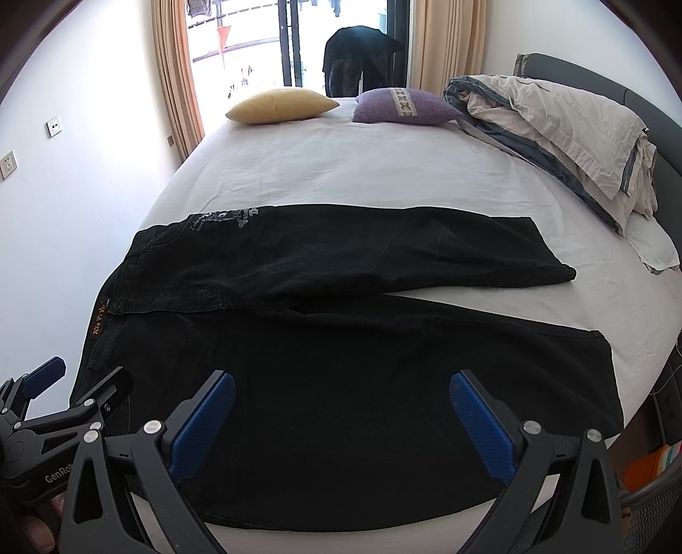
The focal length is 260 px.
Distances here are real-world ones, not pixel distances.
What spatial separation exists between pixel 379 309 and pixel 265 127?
30.57 inches

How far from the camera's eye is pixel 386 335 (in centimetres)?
24.8

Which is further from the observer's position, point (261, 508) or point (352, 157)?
point (352, 157)

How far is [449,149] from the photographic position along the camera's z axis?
626mm

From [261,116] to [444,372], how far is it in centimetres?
91.1

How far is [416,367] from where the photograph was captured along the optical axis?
0.23 meters

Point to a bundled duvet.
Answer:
(567, 132)

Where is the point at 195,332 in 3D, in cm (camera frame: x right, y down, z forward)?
(-14.9, 4.0, 23.9)

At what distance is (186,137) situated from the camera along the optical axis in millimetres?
1477

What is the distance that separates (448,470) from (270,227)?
336 mm

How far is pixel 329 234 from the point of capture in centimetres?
33.2

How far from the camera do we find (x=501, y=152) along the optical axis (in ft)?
2.30

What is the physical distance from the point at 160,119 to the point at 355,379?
234.0 cm

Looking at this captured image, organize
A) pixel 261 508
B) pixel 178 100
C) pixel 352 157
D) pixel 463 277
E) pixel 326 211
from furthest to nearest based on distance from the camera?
1. pixel 178 100
2. pixel 352 157
3. pixel 326 211
4. pixel 463 277
5. pixel 261 508

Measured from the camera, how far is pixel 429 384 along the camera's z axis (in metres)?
0.22

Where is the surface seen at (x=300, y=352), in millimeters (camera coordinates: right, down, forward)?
(-37, 54, 234)

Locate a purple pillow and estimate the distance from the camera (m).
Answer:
[405,107], 0.755 m

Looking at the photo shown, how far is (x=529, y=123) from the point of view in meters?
0.63

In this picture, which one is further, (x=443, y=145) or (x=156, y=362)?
(x=443, y=145)

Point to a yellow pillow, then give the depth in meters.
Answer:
[281,107], 0.710 meters
